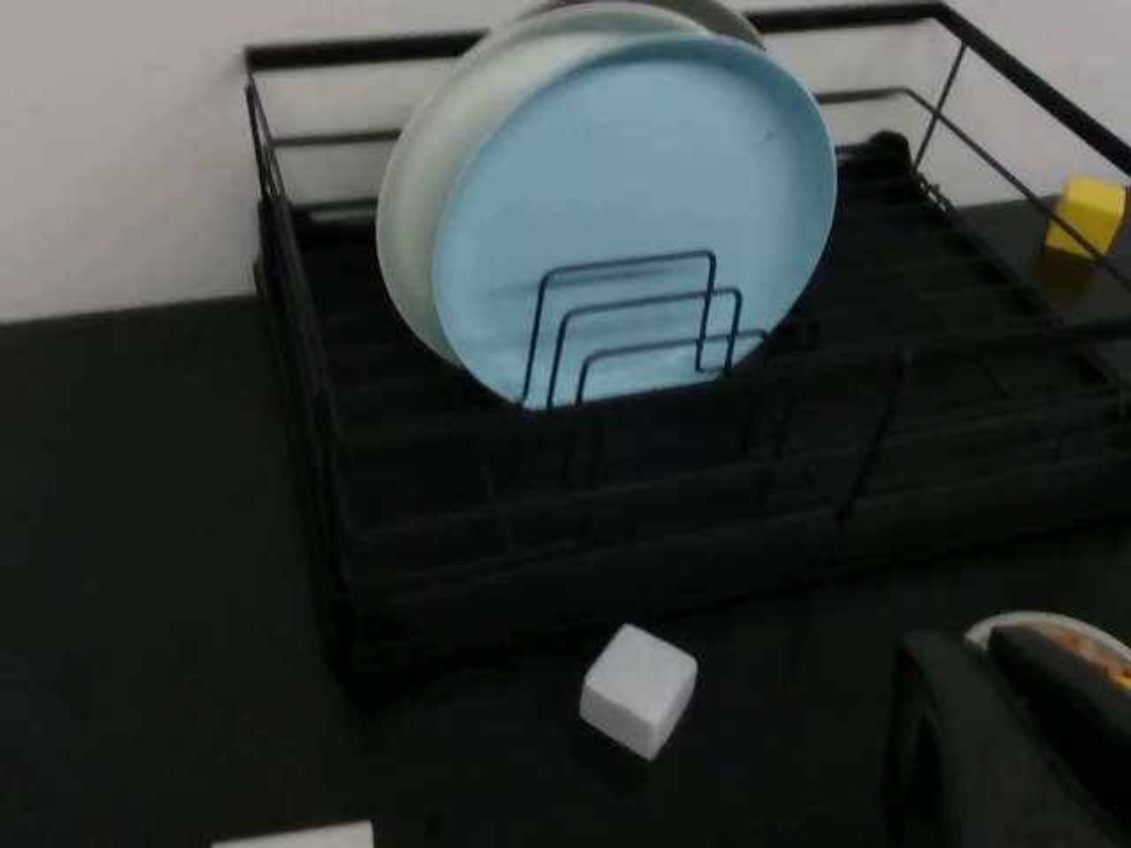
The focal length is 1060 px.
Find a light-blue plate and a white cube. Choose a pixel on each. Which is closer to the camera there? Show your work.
Light-blue plate: pixel (668, 145), depth ≈ 51.1 cm
White cube: pixel (642, 679), depth ≈ 43.0 cm
Depths: 43.0 < 51.1
Closer: white cube
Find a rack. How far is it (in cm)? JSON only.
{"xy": [928, 414], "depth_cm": 57.9}
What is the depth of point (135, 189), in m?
0.629
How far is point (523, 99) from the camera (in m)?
0.467
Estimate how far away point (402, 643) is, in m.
0.452
